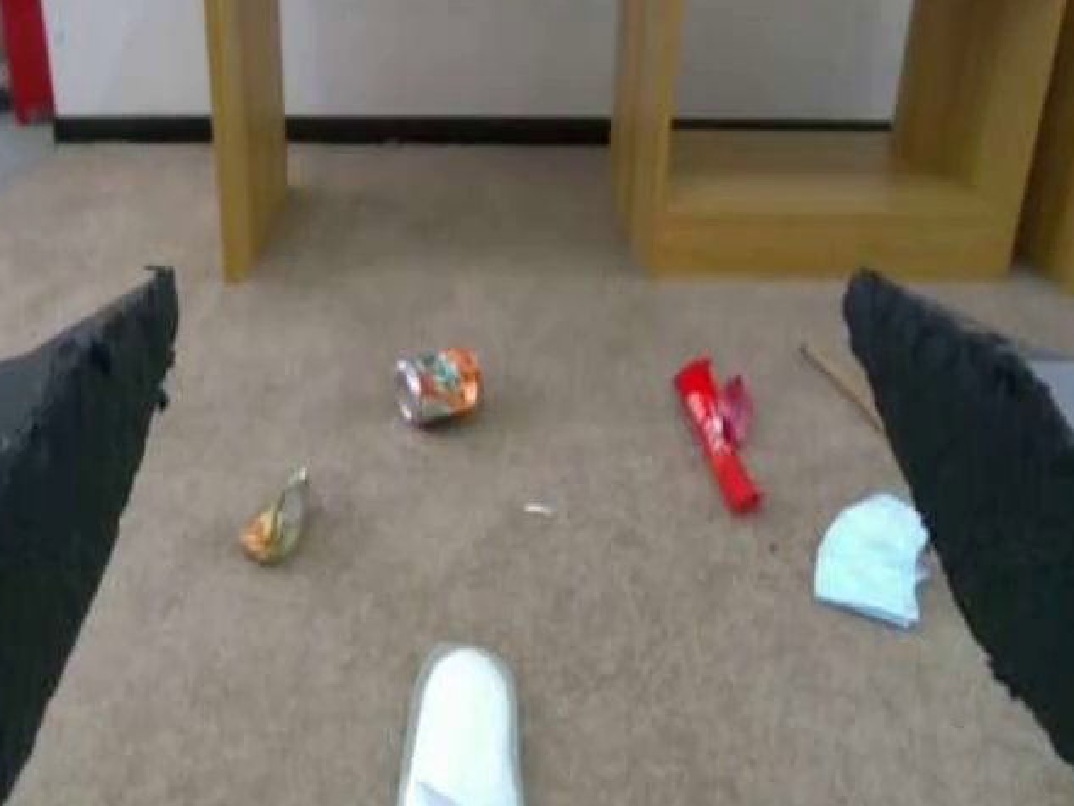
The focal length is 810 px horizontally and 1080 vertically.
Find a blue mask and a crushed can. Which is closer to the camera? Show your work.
Blue mask: pixel (874, 557), depth ≈ 76.0 cm
Crushed can: pixel (438, 387), depth ≈ 96.5 cm
Comparison: 76.0 < 96.5
Closer: blue mask
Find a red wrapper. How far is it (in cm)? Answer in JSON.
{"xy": [716, 436], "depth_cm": 91.2}
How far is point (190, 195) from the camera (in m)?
1.595
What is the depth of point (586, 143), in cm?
185.4
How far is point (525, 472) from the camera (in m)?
0.907
